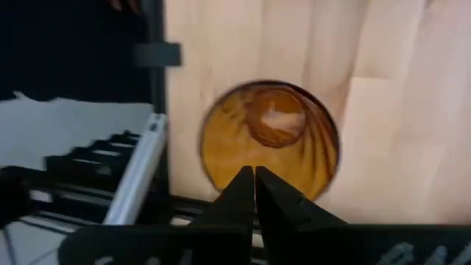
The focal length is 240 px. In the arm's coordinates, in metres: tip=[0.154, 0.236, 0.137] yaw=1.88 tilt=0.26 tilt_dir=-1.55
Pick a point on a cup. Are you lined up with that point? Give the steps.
Cup: at (270, 140)
Going straight down, the gripper lands at: (279, 112)
Gap right in the image ~ -0.008 m
Gap up in the image ~ -0.030 m
Image right, in the arm's axes = (cos(yaw), sin(yaw)) = (cos(1.88), sin(1.88)) = (-0.304, 0.953)
Image up, in the arm's axes = (-sin(yaw), cos(yaw)) = (-0.953, -0.304)
Move = gap right * image right + gap up * image up = -0.008 * (-0.304, 0.953) + (-0.030) * (-0.953, -0.304) = (0.031, 0.001) m
Target = tip + move = (0.154, 0.236) + (0.031, 0.001) = (0.185, 0.237) m
Distance to move = sqrt(0.031**2 + 0.001**2) = 0.031 m
Lined up (within 0.02 m)? 0.031 >= 0.02, so no
